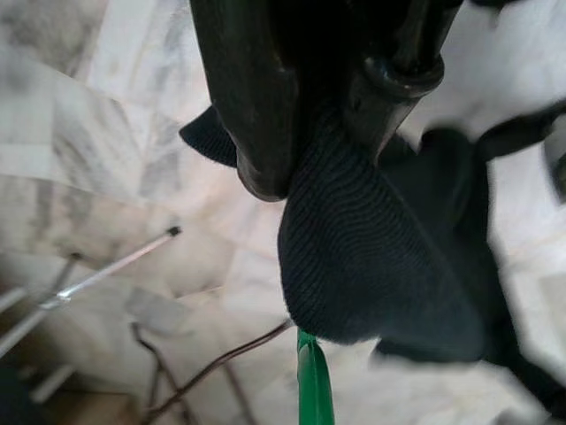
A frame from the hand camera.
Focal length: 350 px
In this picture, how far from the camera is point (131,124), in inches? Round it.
38 in.
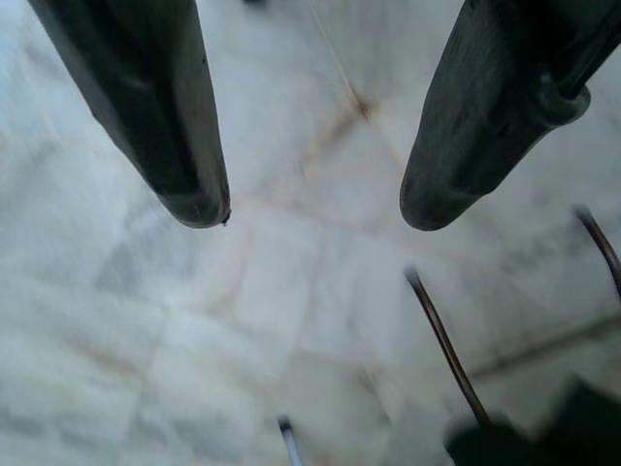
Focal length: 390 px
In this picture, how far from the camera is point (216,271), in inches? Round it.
28 in.
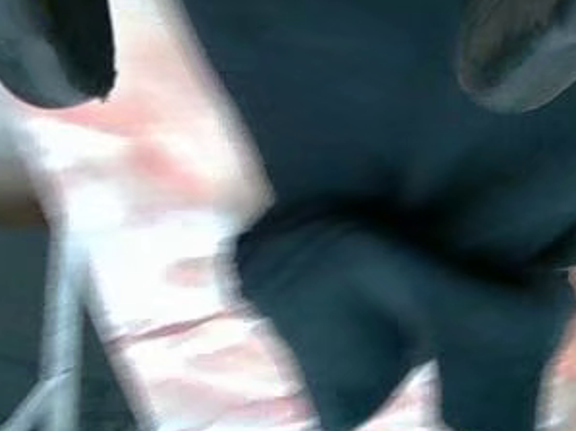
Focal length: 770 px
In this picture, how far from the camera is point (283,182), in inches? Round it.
11 in.
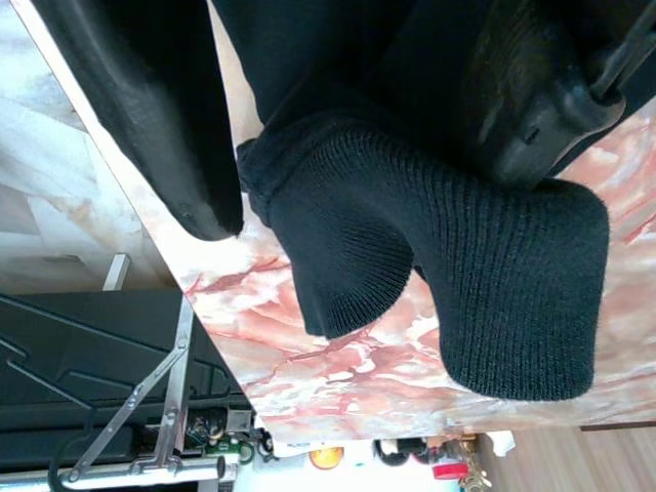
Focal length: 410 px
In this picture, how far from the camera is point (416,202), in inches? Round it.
3 in.
